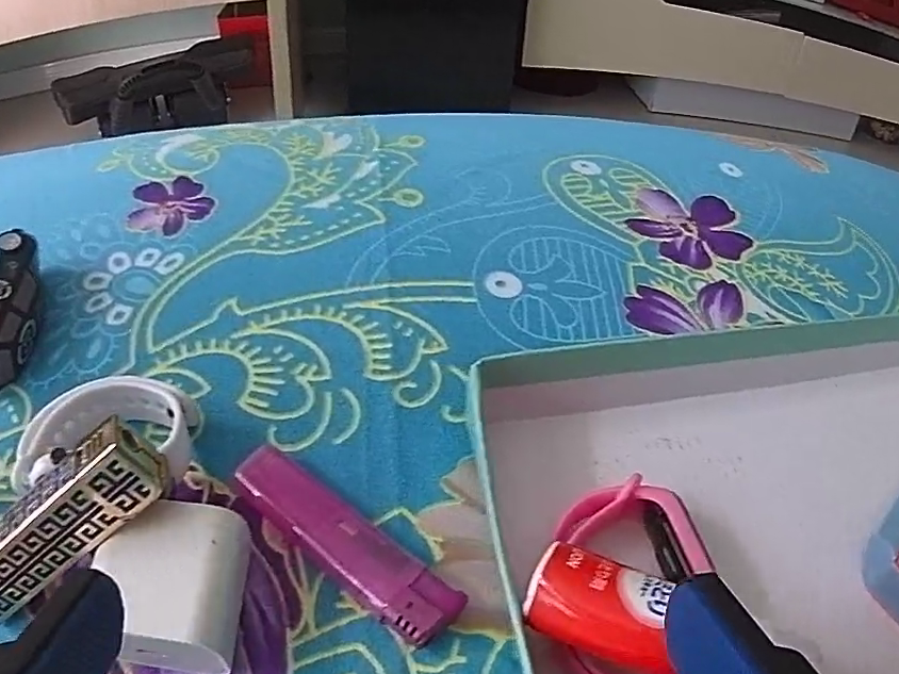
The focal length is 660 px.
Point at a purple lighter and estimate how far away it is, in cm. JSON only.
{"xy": [346, 548], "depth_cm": 18.2}
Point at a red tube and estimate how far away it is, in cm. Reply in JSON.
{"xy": [591, 607], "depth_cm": 13.8}
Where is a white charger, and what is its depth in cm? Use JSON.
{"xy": [181, 596], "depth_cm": 15.6}
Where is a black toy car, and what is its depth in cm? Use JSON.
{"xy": [0, 309], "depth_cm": 21.9}
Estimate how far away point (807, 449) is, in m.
0.206
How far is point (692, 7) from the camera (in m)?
1.054
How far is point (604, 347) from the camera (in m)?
0.202
